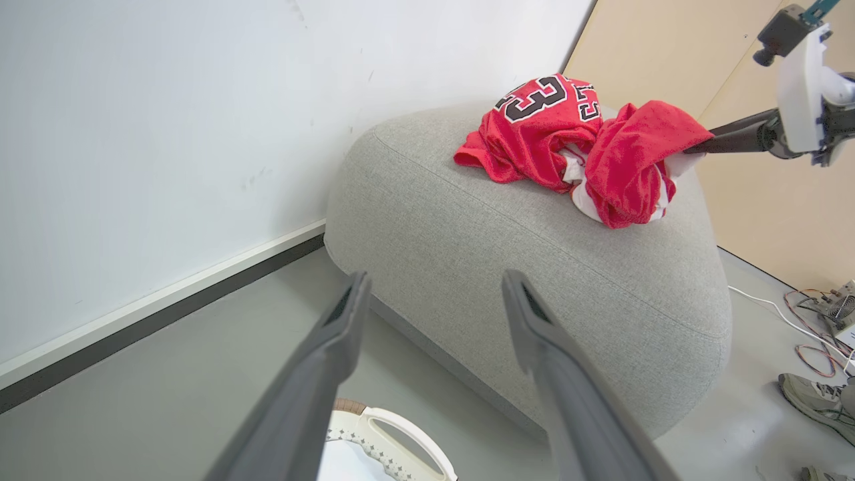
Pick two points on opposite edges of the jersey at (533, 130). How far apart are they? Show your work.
Physical span ≈ 14.6 cm
Opposite edges: (507, 182), (561, 75)
Span in the image = √((561 - 507)² + (182 - 75)²) = 120 px
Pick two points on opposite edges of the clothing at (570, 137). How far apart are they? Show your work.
Physical span ≈ 21.7 cm
Opposite edges: (494, 107), (671, 178)
Span in the image = √((671 - 494)² + (178 - 107)²) = 191 px
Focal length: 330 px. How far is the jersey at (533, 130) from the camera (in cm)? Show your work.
Depth = focal length · physical span / span in the image = 330 · 14.6 / 120 = 40.1 cm
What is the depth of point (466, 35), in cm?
70.9
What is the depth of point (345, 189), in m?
0.468
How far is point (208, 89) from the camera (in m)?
0.362
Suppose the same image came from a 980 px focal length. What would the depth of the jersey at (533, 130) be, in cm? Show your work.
Depth = focal length · physical span / span in the image = 980 · 14.6 / 120 = 119.2 cm
